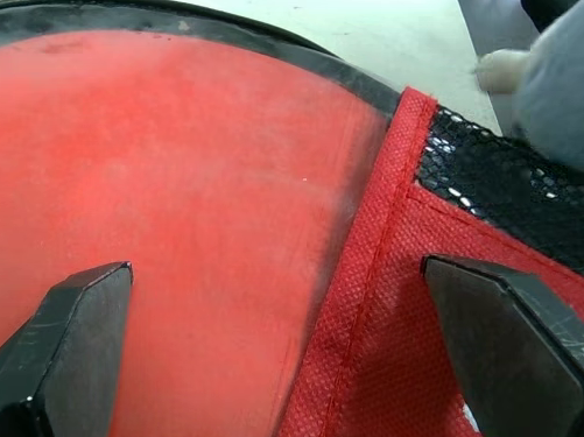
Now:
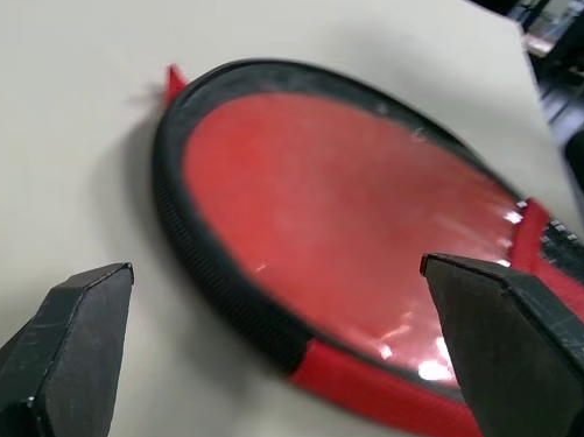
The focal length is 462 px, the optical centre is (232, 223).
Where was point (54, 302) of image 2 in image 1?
on the gripper
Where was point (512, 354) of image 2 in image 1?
on the gripper
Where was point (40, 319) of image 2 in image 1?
on the gripper
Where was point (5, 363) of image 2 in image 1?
on the gripper
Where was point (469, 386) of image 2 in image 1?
on the gripper
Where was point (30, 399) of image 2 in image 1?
on the gripper
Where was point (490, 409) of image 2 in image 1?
on the gripper
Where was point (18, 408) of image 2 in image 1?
on the gripper
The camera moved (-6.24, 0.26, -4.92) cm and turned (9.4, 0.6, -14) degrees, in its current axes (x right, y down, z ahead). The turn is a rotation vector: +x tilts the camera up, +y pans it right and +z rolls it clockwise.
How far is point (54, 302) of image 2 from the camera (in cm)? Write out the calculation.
Same point in image 1: it moves with the camera, so can't triangulate
Depth: about 7.5 cm
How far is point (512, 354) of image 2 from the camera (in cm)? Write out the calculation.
Same point in image 1: it moves with the camera, so can't triangulate
Depth: about 7.3 cm
